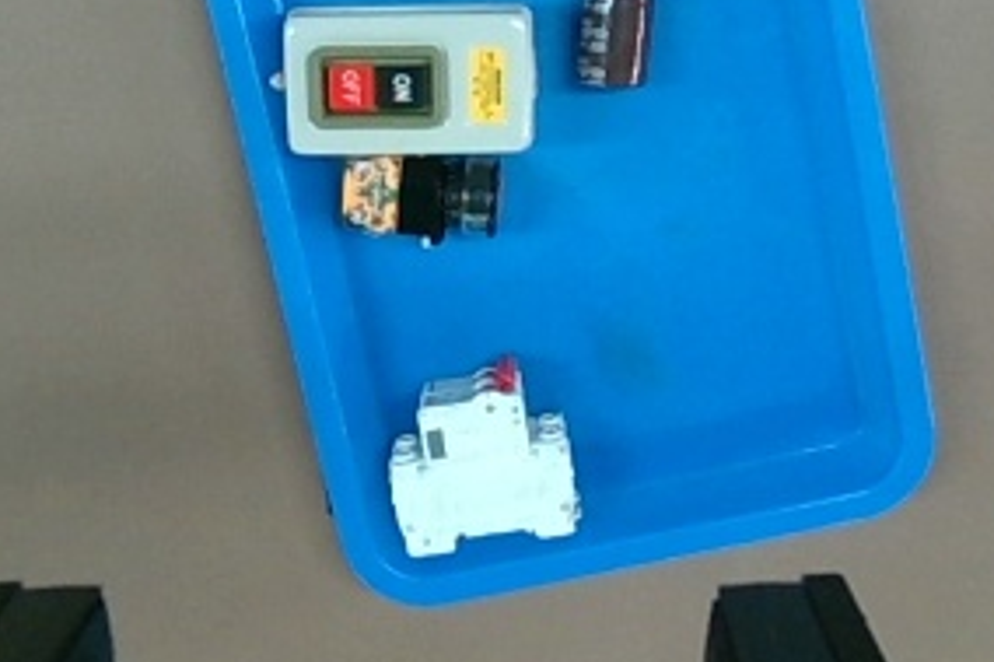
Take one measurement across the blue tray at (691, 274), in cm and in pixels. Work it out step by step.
Real span ≈ 26.1 cm
Opposite edges: (267, 245), (881, 120)
Apparent span = √((881 - 267)² + (245 - 120)²) = 627 px
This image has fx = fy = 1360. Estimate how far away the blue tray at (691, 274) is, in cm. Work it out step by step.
Distance = focal length · real span / apparent span = 1360 · 26.1 / 627 = 56.6 cm
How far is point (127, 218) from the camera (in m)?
0.602
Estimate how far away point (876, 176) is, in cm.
56.6
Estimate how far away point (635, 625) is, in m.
0.632
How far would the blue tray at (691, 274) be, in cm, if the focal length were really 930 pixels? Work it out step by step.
Distance = focal length · real span / apparent span = 930 · 26.1 / 627 = 38.7 cm
